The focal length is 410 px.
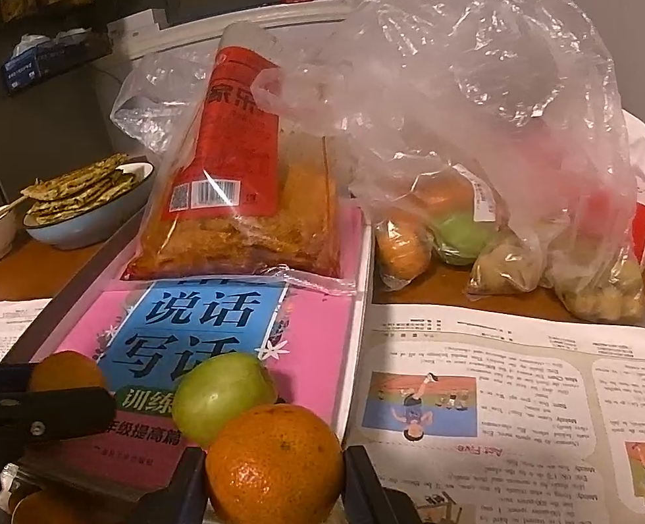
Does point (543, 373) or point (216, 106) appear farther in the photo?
point (216, 106)

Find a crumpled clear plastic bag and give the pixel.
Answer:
[485,108]

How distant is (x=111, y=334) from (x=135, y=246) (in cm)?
12.4

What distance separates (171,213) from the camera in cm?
29.6

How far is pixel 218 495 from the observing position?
9.3cm

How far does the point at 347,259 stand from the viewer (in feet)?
0.947

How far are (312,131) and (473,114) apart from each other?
0.128m

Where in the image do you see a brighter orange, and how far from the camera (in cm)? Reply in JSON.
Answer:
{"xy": [274, 471], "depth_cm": 9.2}

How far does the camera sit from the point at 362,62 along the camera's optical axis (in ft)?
0.864

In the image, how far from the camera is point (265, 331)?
24.6cm

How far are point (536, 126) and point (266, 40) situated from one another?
25.0 centimetres

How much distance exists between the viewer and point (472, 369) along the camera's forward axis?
21.8 centimetres

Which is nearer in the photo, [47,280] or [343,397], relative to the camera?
[343,397]

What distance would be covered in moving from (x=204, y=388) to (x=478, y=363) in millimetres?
156

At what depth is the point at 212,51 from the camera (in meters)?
0.465

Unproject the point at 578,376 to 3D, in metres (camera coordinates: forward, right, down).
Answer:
(0.207, 0.161, 0.060)

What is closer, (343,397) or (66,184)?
(343,397)

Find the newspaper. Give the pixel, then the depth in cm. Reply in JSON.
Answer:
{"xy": [530, 419], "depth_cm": 18.6}

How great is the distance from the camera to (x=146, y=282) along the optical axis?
0.983 feet

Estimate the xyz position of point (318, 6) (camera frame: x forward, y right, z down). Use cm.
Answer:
(107.2, 1.2, -79.9)
